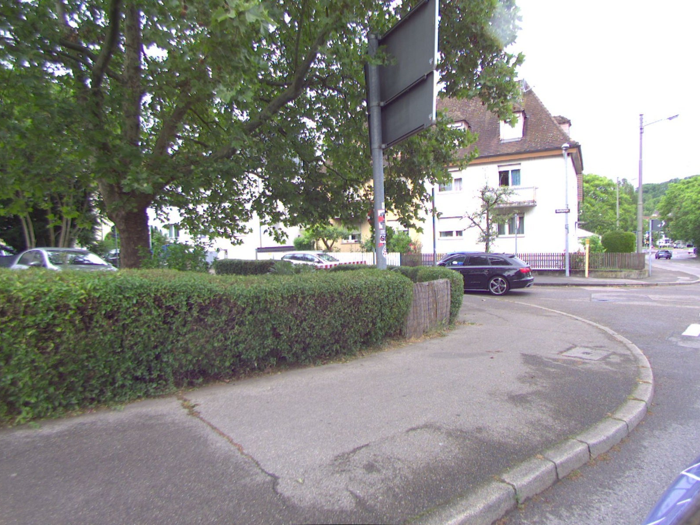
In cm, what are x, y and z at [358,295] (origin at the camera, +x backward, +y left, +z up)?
(-540, -11, -40)

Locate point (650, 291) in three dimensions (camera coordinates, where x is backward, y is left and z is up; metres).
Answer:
(-15.73, -10.83, -1.01)

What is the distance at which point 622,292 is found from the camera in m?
15.3

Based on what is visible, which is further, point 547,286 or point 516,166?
point 516,166

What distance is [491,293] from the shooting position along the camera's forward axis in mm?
15505

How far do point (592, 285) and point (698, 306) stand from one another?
643 cm

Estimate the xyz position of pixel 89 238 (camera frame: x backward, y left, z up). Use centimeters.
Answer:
(-2139, 1288, 114)

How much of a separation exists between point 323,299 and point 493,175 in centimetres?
2396

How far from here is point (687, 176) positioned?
71432mm

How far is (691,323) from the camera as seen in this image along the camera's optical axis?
913 cm

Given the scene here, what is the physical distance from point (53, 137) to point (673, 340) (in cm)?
1130

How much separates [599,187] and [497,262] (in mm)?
66409

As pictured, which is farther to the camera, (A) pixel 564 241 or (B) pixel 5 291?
(A) pixel 564 241

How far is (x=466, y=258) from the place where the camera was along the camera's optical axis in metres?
15.9

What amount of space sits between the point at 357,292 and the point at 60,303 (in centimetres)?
307

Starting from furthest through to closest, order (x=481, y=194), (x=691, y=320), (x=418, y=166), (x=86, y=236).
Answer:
(x=481, y=194) > (x=86, y=236) > (x=691, y=320) > (x=418, y=166)

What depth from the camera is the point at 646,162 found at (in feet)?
92.9

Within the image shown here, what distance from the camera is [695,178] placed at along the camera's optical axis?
69.4 meters

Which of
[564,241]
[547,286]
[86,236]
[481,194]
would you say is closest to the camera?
[547,286]

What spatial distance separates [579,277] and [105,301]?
68.8ft

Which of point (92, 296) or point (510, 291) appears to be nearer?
point (92, 296)

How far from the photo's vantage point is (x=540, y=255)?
25.4 m

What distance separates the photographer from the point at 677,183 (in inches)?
3130
